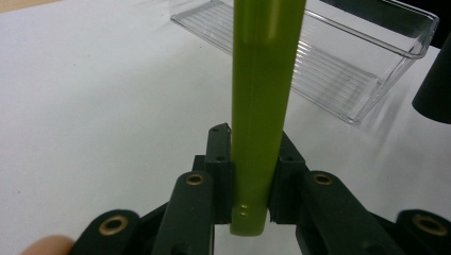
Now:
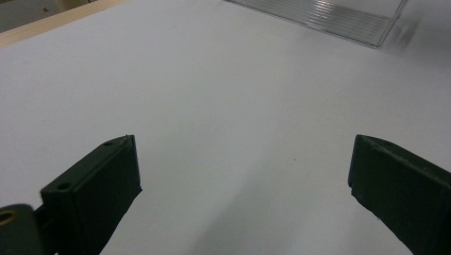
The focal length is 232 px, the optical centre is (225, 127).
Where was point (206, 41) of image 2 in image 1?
[124, 87]
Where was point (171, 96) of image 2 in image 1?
[21, 192]
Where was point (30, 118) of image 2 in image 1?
out of view
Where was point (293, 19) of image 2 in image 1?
hidden
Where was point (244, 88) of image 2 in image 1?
[146, 184]
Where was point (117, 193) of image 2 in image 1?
on the gripper
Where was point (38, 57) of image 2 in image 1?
out of view
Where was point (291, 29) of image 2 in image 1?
hidden
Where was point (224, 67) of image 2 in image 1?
[132, 138]
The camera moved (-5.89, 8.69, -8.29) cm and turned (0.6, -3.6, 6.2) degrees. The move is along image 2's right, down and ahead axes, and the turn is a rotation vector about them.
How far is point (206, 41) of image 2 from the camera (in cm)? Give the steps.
Match in image 1: (124, 87)
Lens distortion: small
With the camera's turn undone = (124, 87) rotated by (-0.6, 3.6, -6.2) degrees = (138, 101)
Disparity in x = 138 - 206 = -68 px
Pixels from centre = 138 - 225 = -87 px
Depth = (focal length * move right - pixels from centre * move ahead) / disparity = (232 * (-5.89) - (-87) * (-8.29)) / (-68) = (-1366.48 - 721.23) / (-68) = -2087.71 / (-68) = 30.7 cm
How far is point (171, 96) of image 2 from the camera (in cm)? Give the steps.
Match in image 1: (21, 192)
Lens distortion: small
With the camera's turn undone = (21, 192) rotated by (-0.6, 3.6, -6.2) degrees = (53, 211)
Disparity in x = 53 - 171 = -118 px
Pixels from centre = 53 - 225 = -172 px
Depth = (focal length * move right - pixels from centre * move ahead) / disparity = (232 * (-5.89) - (-172) * (-8.29)) / (-118) = (-1366.48 - 1425.88) / (-118) = -2792.36 / (-118) = 23.7 cm
